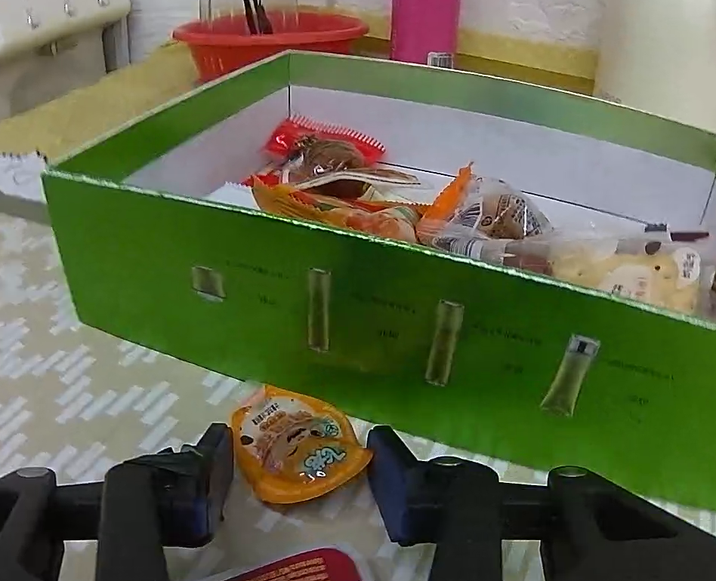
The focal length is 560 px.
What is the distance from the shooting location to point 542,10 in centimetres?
48.3

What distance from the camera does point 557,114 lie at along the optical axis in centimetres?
29.3

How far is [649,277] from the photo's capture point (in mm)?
171

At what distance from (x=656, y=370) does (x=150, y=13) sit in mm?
715

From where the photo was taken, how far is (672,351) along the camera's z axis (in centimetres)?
12.4

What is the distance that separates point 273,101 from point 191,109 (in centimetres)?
8.5

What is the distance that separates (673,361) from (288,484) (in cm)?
10.3

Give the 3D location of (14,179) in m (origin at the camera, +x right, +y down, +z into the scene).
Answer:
(-0.229, -0.077, 0.324)

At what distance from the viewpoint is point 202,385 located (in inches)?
7.40

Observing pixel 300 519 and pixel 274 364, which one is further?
pixel 274 364

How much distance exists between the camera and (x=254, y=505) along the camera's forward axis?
0.136 meters

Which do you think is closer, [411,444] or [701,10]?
[411,444]

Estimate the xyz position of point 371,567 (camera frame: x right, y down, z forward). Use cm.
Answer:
(0.5, 7.3, 13.7)

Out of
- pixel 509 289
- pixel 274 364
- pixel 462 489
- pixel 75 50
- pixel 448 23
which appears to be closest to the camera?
pixel 462 489

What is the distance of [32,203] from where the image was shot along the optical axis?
299 mm

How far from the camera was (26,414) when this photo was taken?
0.168 m

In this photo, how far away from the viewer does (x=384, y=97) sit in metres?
0.324

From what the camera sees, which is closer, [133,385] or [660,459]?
[660,459]

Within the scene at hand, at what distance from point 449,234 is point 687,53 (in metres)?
0.317

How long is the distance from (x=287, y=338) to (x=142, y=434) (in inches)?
2.26

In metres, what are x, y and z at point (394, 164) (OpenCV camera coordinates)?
(0.023, -0.078, 0.343)

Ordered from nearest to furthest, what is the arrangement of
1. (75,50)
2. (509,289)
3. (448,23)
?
(509,289) < (448,23) < (75,50)

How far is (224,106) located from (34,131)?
0.243m
